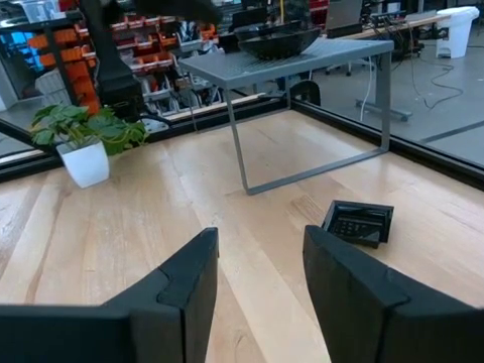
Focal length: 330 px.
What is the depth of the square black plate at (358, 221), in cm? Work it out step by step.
True size ≈ 6.1 cm
Edges: (327, 215), (389, 228)
Size in the image = sqrt((389 - 327)^2 + (228 - 215)^2) = 63 px
Depth = focal length * true size / size in the image = 330 * 6.1 / 63 = 32.0 cm
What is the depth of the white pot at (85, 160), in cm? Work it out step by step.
True size ≈ 6.6 cm
Edges: (66, 168), (106, 153)
Size in the image = sqrt((106 - 66)^2 + (168 - 153)^2) = 43 px
Depth = focal length * true size / size in the image = 330 * 6.6 / 43 = 50.7 cm
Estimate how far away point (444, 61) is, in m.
4.00
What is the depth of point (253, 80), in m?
0.38
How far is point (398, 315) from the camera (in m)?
0.06
